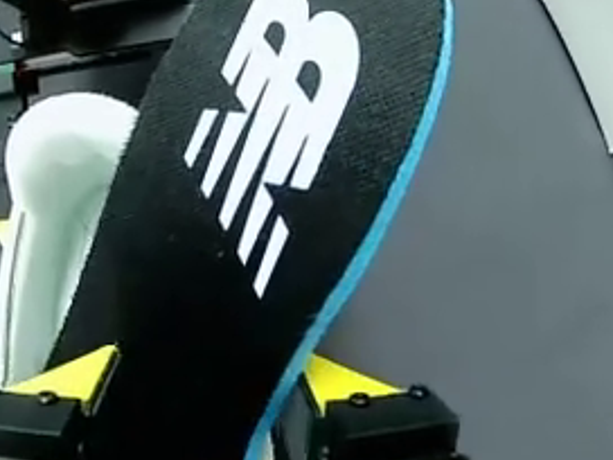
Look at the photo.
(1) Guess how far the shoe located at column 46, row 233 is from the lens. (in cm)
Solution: 12.6 cm.
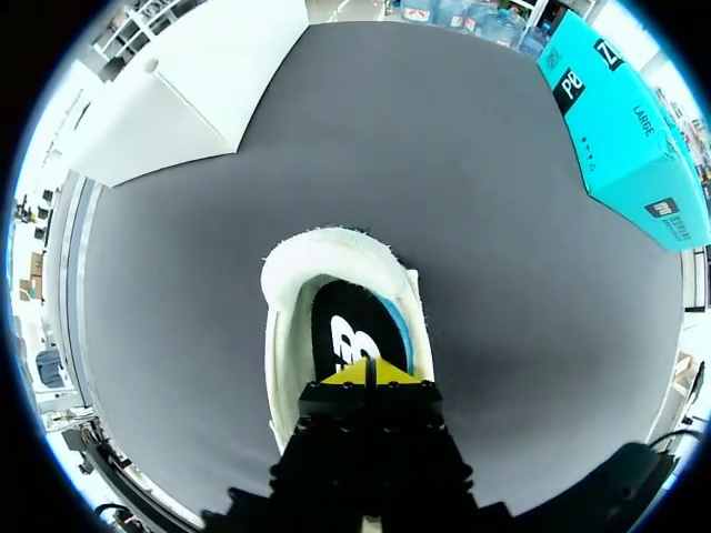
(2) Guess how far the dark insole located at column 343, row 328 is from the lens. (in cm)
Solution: 11.3 cm.
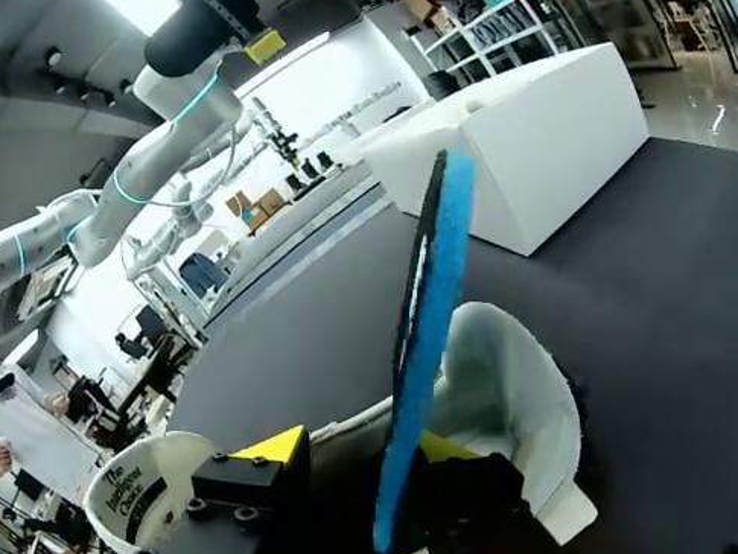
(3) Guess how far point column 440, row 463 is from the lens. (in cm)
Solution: 7.8 cm.
